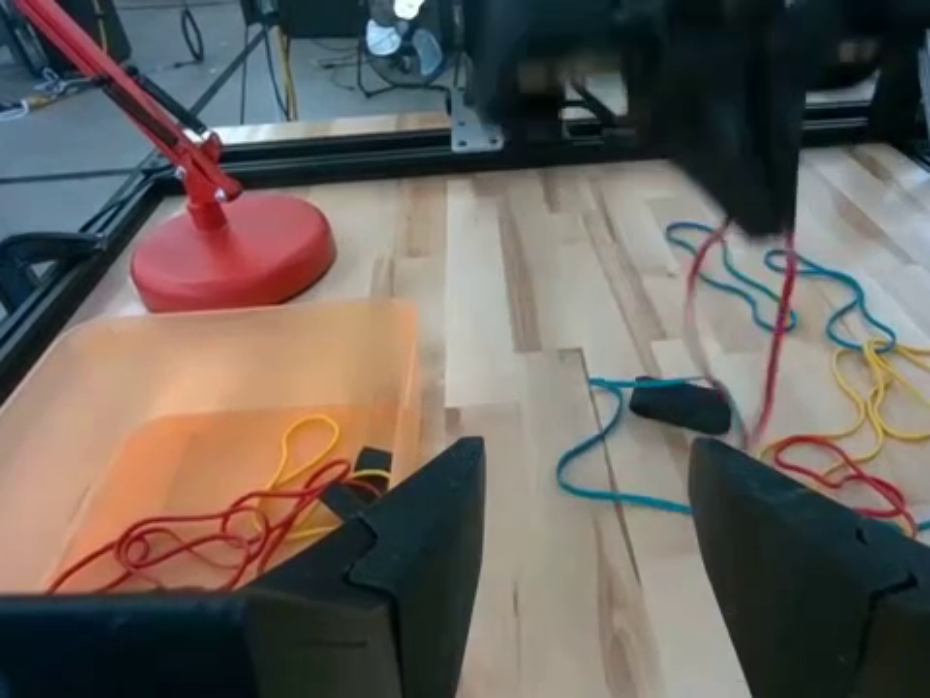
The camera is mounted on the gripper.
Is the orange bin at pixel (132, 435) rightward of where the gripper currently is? No.
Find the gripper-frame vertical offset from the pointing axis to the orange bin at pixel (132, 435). Down by 11 centimetres.
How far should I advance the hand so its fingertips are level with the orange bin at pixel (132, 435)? Approximately 22 centimetres.
